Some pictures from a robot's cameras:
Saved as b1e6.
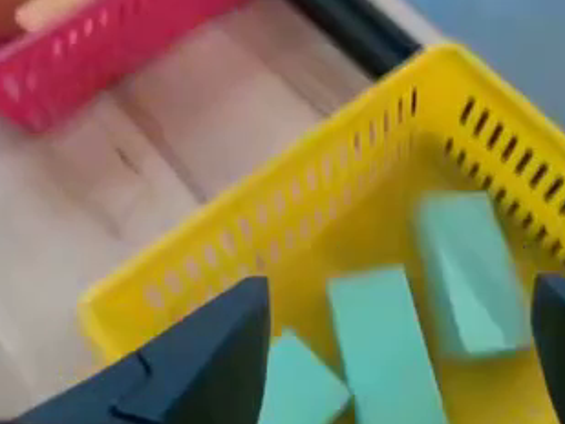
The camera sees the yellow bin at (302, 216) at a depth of 0.222 m.
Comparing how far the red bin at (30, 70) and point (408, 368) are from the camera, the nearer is point (408, 368).
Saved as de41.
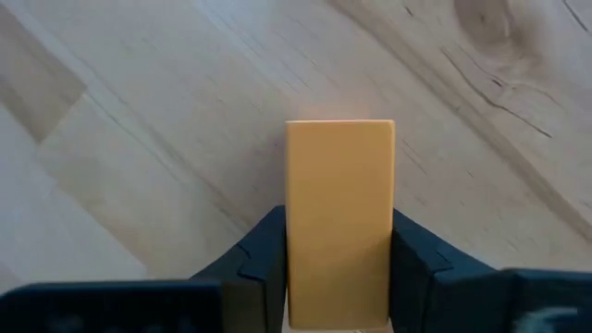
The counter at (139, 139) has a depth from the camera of 0.111 m.
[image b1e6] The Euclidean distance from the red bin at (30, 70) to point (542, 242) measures 0.210 m.
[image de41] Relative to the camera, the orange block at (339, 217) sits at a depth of 0.080 m.
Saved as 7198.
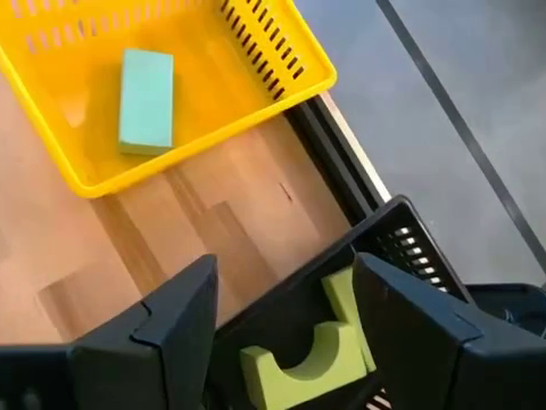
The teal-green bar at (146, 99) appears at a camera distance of 0.209 m.
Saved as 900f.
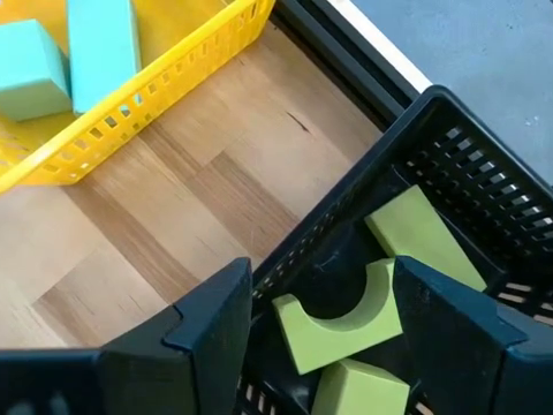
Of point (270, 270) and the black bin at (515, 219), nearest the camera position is point (270, 270).
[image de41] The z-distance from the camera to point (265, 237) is 0.080 m.
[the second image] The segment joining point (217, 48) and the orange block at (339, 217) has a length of 0.072 m.
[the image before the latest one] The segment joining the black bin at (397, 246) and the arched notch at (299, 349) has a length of 0.087 m.
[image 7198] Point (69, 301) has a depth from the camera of 0.185 m.
